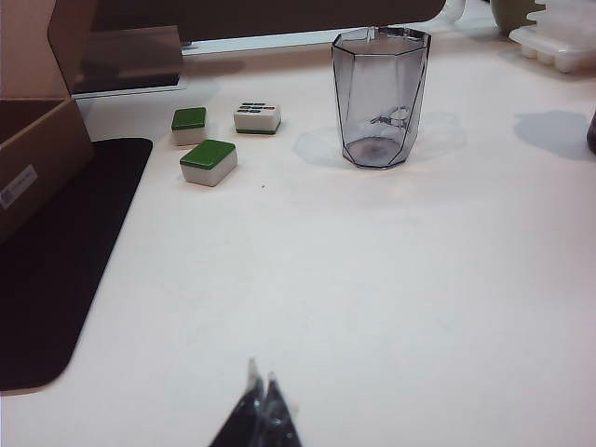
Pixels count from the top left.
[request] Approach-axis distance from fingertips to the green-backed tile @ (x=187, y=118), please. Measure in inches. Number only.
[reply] 14.4
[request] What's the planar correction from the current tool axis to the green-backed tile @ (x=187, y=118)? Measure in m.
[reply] left 0.119 and down 0.057
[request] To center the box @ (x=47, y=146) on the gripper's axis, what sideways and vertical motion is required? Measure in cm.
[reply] left 21.0 and down 5.0
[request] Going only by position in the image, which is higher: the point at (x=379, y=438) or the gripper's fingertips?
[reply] the gripper's fingertips
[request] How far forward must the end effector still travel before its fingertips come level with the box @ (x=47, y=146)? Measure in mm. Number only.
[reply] 267
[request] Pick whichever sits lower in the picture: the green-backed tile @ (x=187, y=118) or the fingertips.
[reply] the fingertips
